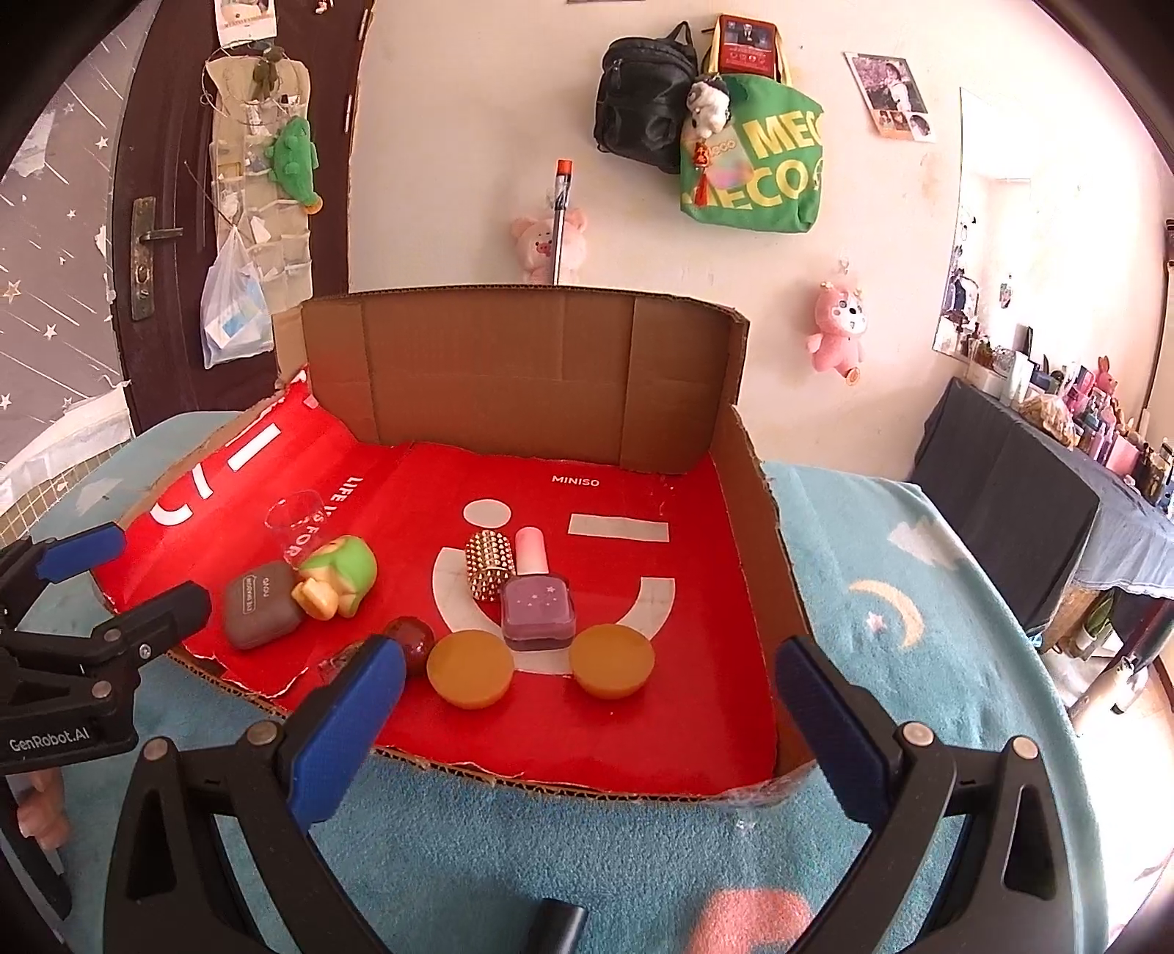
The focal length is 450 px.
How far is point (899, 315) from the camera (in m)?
0.92
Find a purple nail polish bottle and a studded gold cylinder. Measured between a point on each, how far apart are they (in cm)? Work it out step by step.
Purple nail polish bottle: at (536, 597), depth ≈ 21.0 cm
Studded gold cylinder: at (486, 551), depth ≈ 22.8 cm
Offset in the image plane ≈ 3.4 cm
Depth offset = 22.8 - 21.0 = 1.8 cm
Straight-line distance = sqrt(offset in the image plane^2 + depth offset^2) = sqrt(3.4^2 + 1.8^2) = 3.8 cm
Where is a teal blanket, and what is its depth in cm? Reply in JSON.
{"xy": [446, 862], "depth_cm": 12.2}
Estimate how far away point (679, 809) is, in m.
0.15
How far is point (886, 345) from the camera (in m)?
0.97
